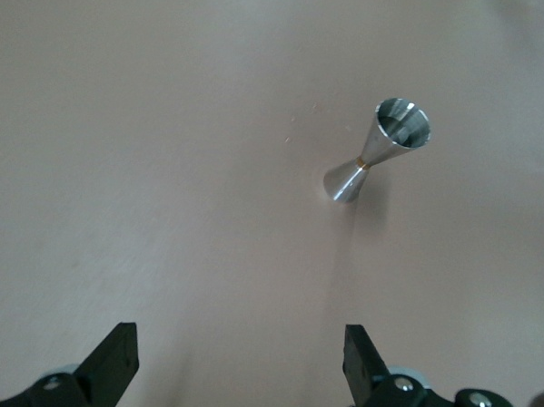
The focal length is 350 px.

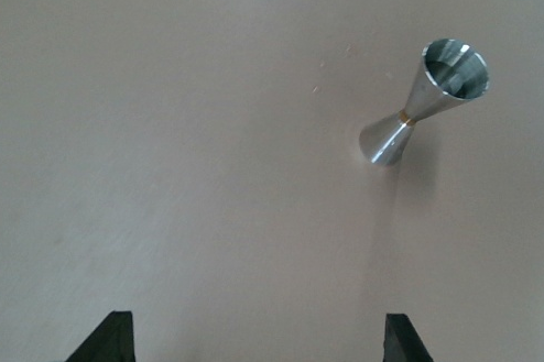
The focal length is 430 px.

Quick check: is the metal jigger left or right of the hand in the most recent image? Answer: Right
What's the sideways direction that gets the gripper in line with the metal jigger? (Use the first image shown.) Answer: Right
